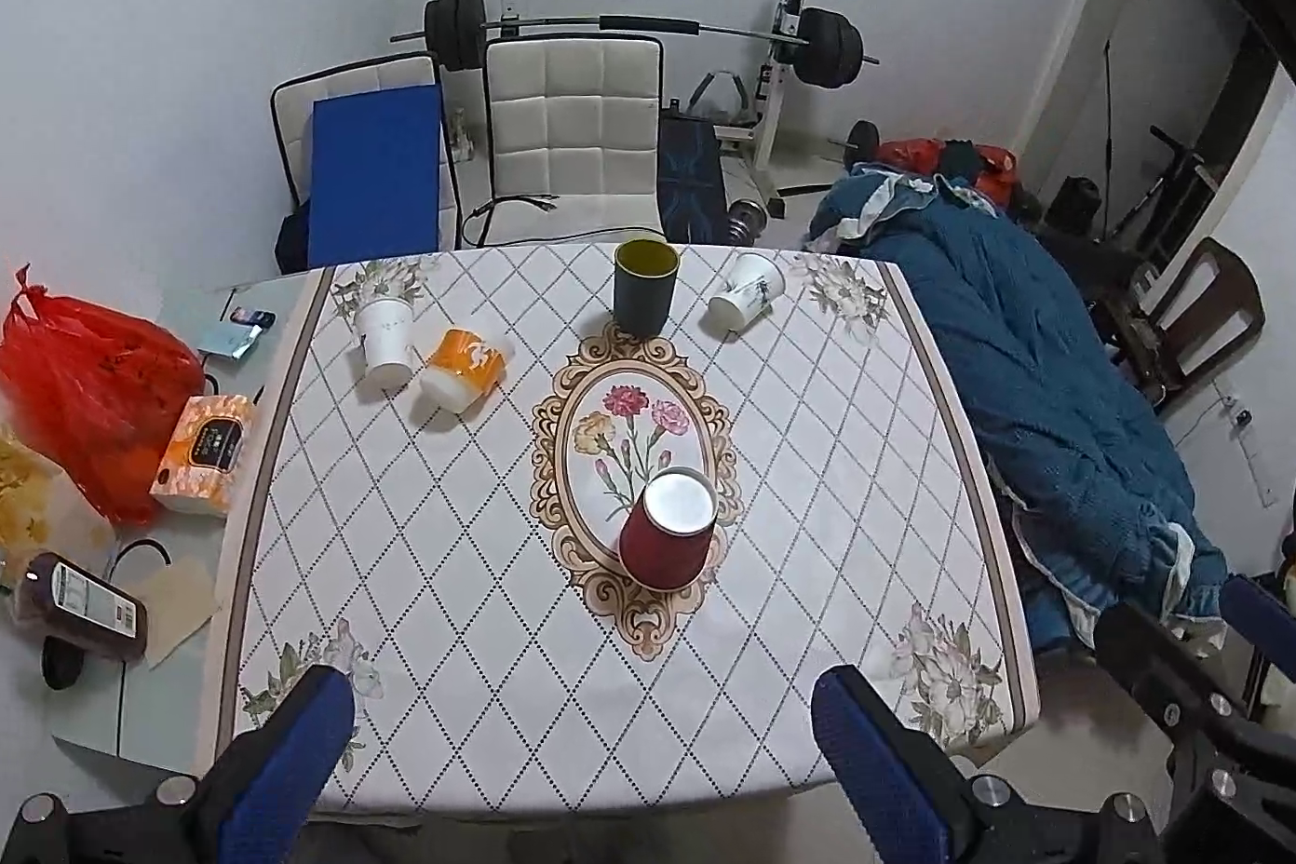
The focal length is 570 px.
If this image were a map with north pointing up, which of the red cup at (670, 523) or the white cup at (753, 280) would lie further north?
The white cup.
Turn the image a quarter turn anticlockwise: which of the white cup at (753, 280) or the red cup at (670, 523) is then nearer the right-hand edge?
The red cup.
